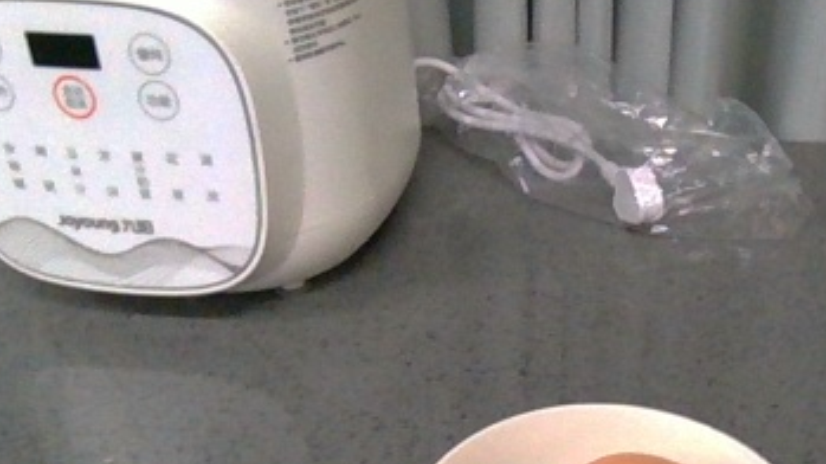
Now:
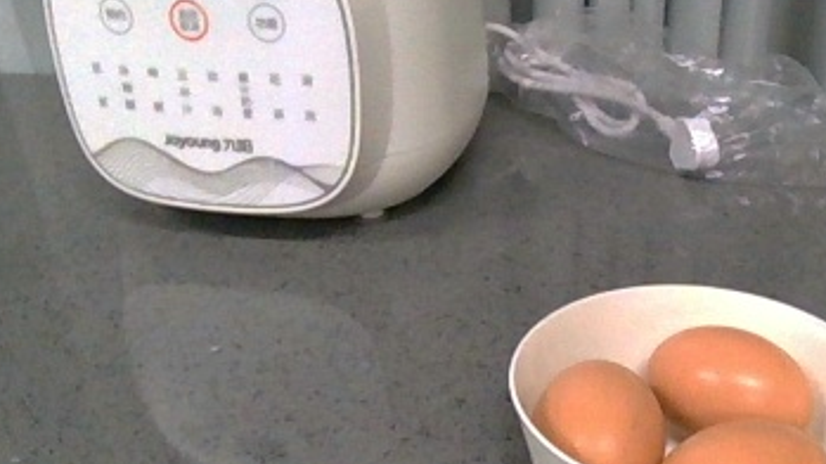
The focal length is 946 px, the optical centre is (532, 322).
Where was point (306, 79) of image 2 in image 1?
[205, 158]
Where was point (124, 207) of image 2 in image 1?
[25, 282]
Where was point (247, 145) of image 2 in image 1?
[147, 226]
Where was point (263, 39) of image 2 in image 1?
[156, 117]
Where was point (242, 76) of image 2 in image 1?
[136, 156]
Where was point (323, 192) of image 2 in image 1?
[231, 274]
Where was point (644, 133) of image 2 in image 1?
[588, 180]
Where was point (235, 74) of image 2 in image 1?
[128, 153]
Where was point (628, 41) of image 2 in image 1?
[570, 82]
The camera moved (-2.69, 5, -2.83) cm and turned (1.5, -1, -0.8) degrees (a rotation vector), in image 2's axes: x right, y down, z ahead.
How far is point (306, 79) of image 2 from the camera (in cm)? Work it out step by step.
Same point in image 1: (205, 158)
Lens distortion: small
Corrected for the turn = (205, 158) rotated by (-1.5, 1, 0.8) degrees = (227, 180)
Disparity in y = 180 − 79 = 101 px
Pixels from centre = 180 − 322 = -142 px
Depth = (focal length × move down − pixels from centre × move ahead) ÷ disparity = (946 × 5 − (-142) × (-2.83)) ÷ 101 = (4730 − 401.86) ÷ 101 = 4328.14 ÷ 101 = 42.9 cm
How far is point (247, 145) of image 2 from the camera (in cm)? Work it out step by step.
Same point in image 1: (147, 226)
Lens distortion: small
Corrected for the turn = (147, 226) rotated by (-1.5, 1, 0.8) degrees = (168, 246)
Disparity in y = 246 − 145 = 101 px
Pixels from centre = 246 − 322 = -76 px
Depth = (focal length × move down − pixels from centre × move ahead) ÷ disparity = (946 × 5 − (-76) × (-2.83)) ÷ 101 = (4730 − 215.08) ÷ 101 = 4514.92 ÷ 101 = 44.7 cm
